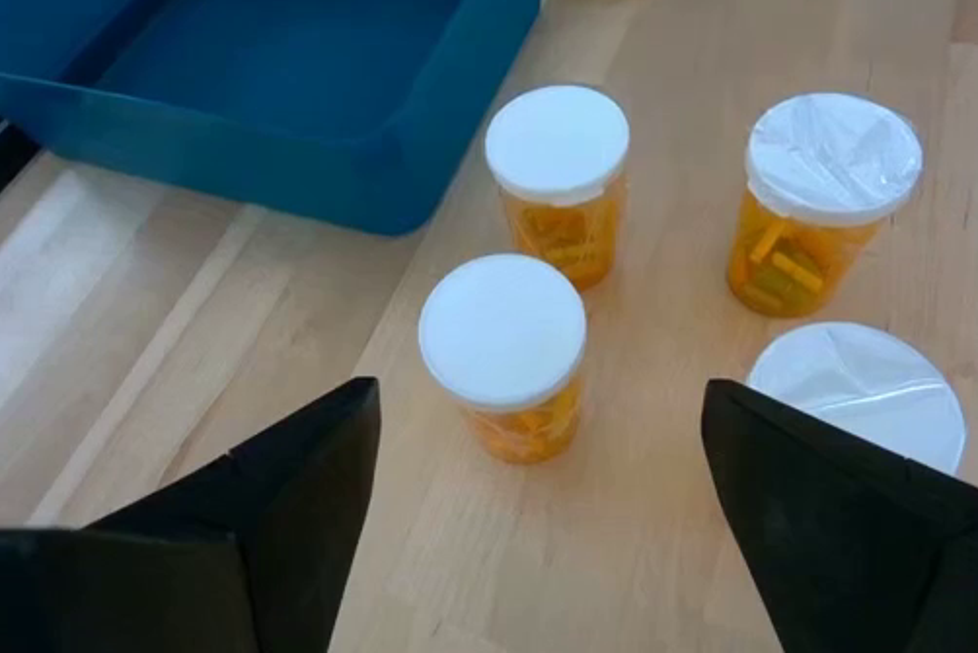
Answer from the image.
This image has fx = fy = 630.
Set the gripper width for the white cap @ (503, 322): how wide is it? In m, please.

0.044 metres

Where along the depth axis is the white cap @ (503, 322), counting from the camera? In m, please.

0.169 metres

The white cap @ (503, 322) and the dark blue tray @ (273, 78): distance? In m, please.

0.249 metres

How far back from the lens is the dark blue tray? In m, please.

0.345 metres

